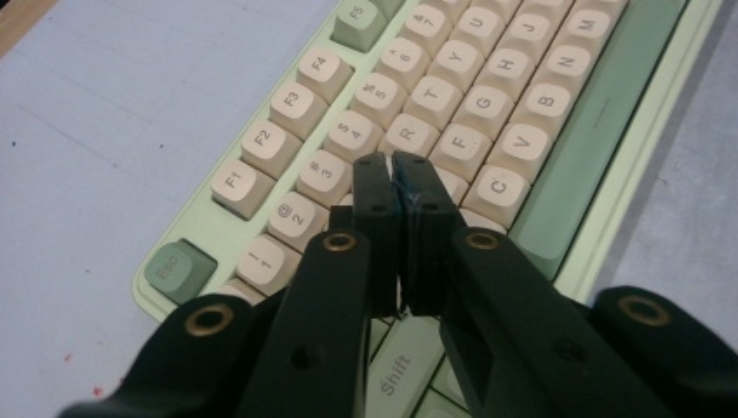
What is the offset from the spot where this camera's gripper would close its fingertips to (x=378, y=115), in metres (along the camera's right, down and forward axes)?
(-0.001, -0.031, 0.035)

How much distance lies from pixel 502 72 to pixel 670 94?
0.198 feet

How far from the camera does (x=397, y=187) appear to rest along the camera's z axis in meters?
0.10

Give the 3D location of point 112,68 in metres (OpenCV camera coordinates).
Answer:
(-0.161, -0.088, 0.235)

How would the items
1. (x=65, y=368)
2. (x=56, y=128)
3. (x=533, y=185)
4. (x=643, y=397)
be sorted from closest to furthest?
(x=643, y=397), (x=533, y=185), (x=65, y=368), (x=56, y=128)

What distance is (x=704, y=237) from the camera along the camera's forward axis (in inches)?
5.27

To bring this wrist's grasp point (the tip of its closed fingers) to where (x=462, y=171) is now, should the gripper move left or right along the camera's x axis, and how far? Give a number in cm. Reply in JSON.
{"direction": "right", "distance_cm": 2.8}

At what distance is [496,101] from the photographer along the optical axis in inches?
5.37

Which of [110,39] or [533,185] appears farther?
[110,39]

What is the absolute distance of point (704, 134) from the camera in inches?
5.78

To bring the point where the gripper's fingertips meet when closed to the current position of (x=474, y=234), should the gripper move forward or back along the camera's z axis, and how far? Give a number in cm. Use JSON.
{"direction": "back", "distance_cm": 2.7}

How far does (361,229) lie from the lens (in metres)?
0.08

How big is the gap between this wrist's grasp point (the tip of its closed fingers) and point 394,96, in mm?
52

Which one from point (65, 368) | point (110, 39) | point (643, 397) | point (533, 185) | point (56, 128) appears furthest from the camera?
point (110, 39)

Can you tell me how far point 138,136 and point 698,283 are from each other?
263mm

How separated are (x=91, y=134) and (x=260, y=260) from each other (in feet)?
0.54

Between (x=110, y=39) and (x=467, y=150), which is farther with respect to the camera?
(x=110, y=39)

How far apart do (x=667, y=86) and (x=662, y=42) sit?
1.7cm

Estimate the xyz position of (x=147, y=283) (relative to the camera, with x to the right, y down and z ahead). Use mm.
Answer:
(-82, 27, 138)

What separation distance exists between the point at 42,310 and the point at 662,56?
289 mm

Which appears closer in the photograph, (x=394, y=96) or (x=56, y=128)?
(x=394, y=96)

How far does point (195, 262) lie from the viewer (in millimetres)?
132

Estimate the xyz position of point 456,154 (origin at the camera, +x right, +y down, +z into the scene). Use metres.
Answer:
(0.030, -0.019, 0.132)

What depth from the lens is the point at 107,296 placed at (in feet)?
0.57

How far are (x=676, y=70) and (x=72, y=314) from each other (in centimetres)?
27.3

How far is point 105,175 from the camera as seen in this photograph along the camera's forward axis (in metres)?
0.20

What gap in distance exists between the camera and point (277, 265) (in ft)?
0.41
